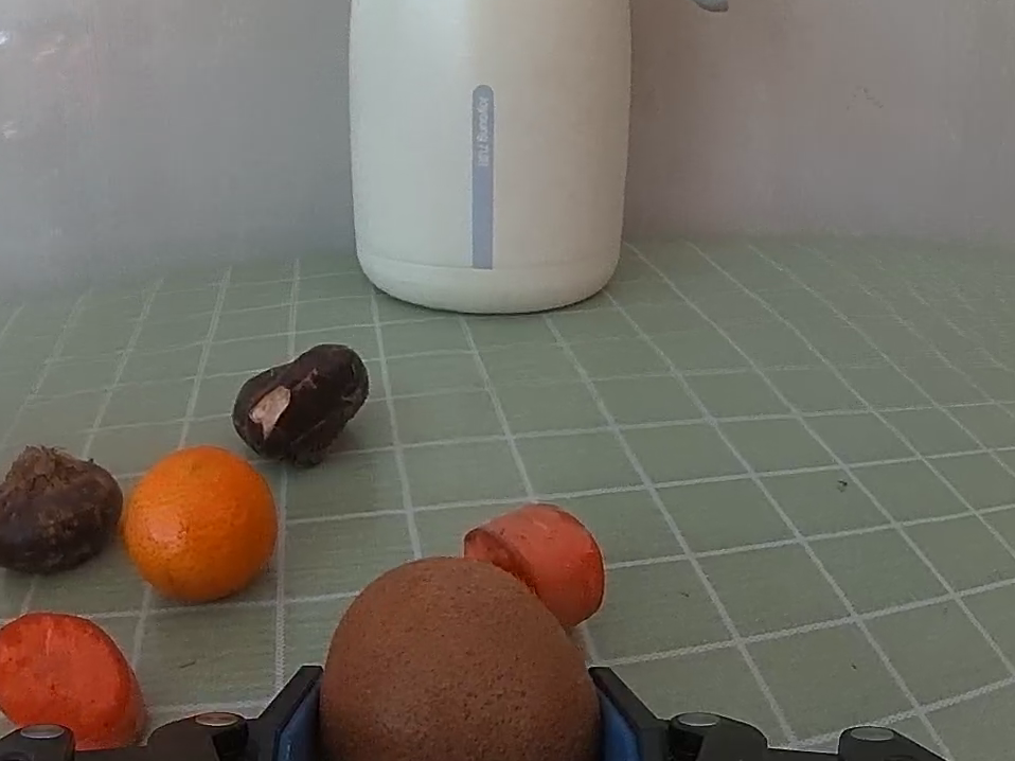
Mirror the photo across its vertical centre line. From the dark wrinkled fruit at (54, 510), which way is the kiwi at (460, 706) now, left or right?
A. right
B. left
B.
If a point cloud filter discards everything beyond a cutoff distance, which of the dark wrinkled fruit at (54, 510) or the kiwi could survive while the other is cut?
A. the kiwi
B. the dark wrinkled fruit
A.
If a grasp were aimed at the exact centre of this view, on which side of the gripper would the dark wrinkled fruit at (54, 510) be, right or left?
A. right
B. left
B.
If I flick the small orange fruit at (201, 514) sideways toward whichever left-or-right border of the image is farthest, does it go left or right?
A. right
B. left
A.
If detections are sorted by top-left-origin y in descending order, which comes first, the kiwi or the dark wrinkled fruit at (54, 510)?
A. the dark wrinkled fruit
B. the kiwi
B.
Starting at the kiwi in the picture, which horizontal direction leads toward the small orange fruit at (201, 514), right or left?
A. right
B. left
B.
